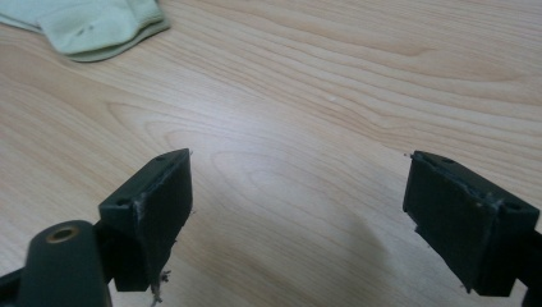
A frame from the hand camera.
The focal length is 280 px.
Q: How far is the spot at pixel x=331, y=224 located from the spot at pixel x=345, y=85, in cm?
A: 8.4 cm
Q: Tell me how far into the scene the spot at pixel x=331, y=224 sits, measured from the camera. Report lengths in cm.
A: 11.8 cm
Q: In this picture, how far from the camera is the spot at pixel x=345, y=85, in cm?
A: 16.1 cm
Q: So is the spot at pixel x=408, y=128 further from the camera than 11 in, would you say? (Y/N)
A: N
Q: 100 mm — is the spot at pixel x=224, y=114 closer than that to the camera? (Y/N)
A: N
